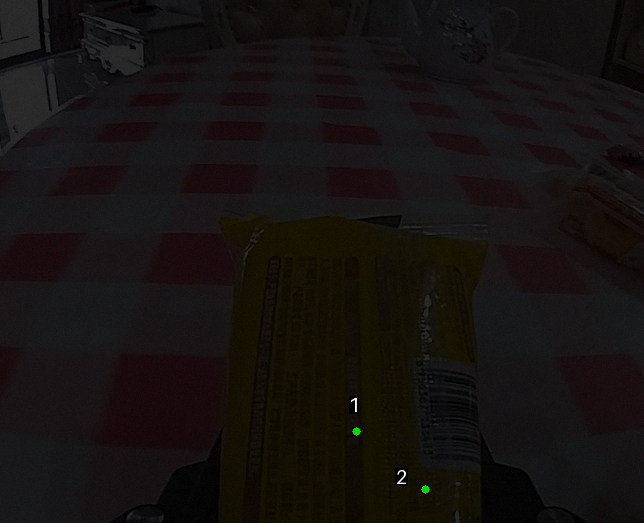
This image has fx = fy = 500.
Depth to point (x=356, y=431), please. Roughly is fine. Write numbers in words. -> nine centimetres
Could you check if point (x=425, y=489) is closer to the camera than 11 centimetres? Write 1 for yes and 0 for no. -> 1
